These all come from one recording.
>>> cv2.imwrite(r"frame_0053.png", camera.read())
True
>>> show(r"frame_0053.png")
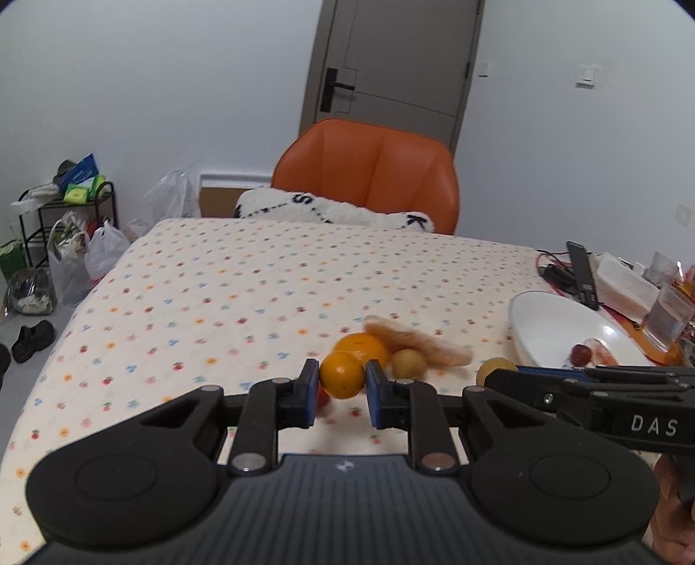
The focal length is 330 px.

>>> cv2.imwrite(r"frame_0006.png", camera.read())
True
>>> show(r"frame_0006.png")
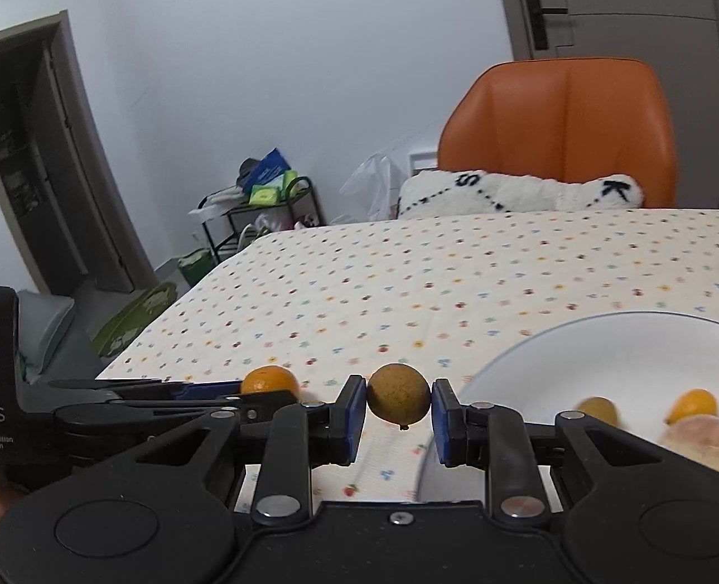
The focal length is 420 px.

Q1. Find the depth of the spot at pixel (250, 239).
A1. 1915 mm

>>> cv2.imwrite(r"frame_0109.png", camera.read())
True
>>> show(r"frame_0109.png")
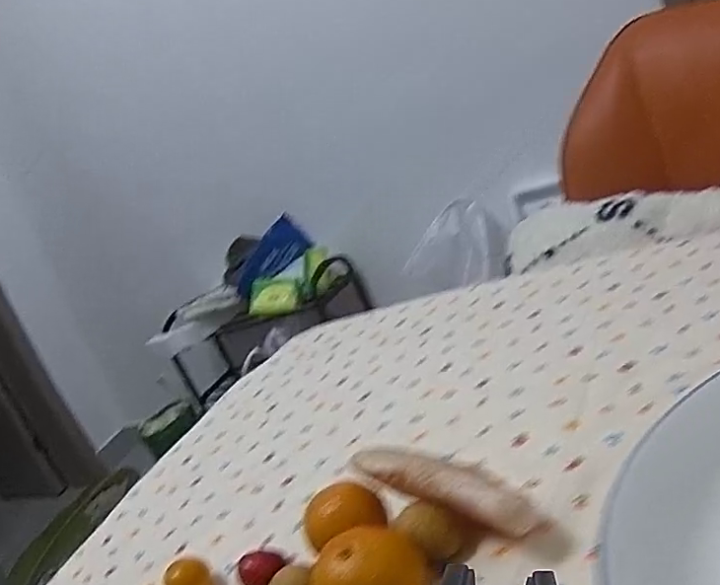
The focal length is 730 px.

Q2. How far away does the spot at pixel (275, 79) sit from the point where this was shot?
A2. 1987 mm

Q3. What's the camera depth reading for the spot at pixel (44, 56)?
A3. 2310 mm

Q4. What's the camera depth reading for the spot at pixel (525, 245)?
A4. 873 mm

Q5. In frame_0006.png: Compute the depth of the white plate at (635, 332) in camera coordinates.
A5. 193 mm

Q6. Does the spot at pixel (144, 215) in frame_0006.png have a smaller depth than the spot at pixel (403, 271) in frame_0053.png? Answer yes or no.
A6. no

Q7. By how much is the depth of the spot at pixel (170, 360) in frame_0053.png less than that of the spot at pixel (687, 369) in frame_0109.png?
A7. 124 mm

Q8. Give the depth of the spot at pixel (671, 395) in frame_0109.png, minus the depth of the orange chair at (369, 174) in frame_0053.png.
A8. -504 mm

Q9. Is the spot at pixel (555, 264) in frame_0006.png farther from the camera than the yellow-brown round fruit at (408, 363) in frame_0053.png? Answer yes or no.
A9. yes

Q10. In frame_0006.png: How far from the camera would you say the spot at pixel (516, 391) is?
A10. 198 mm

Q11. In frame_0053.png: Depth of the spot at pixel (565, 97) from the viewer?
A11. 875 mm

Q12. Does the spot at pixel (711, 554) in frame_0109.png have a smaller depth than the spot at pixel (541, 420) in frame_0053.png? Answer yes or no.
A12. no

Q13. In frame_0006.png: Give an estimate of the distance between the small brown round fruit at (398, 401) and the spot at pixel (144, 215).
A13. 2902 mm

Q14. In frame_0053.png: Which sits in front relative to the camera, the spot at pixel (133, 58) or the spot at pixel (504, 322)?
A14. the spot at pixel (504, 322)

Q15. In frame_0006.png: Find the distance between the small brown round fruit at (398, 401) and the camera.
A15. 126 mm

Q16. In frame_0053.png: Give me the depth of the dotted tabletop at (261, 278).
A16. 329 mm

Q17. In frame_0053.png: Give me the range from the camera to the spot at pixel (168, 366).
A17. 206 mm

